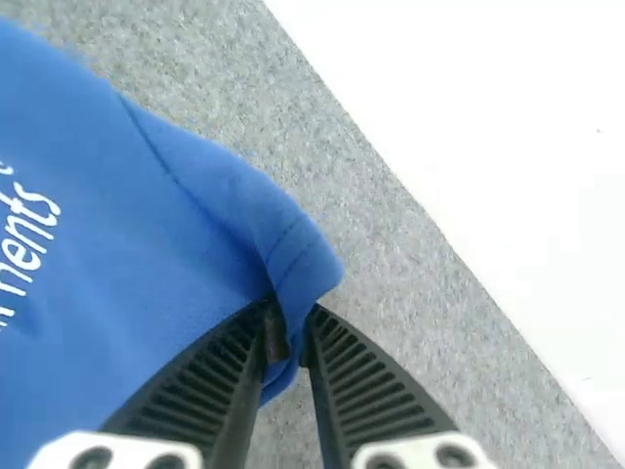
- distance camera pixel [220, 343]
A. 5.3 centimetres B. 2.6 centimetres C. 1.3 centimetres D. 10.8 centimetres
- D
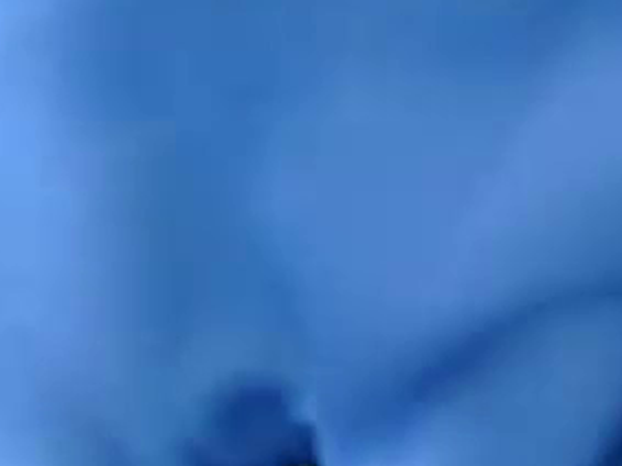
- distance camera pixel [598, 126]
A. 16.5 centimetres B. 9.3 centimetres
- B
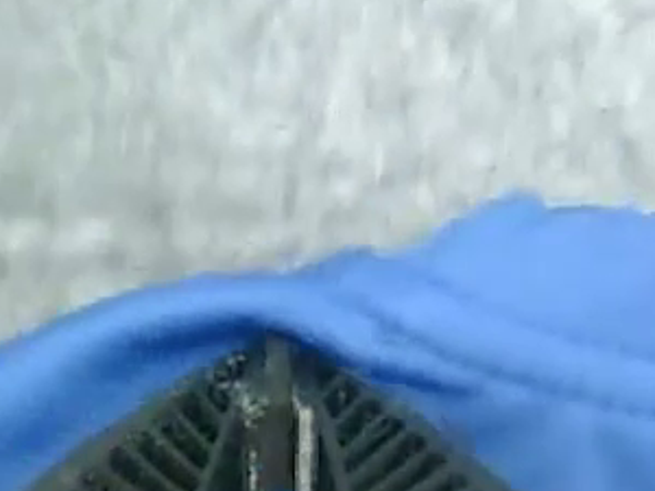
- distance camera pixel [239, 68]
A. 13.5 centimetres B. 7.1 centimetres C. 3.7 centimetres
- A
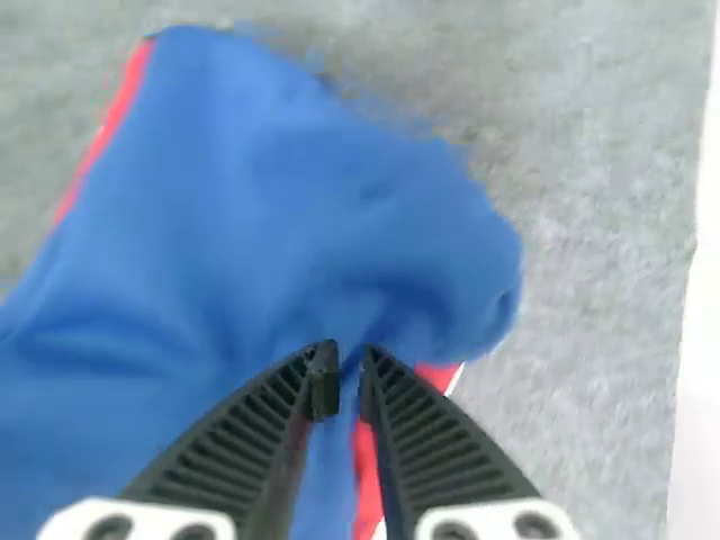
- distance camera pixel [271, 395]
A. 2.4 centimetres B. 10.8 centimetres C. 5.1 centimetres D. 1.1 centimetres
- B
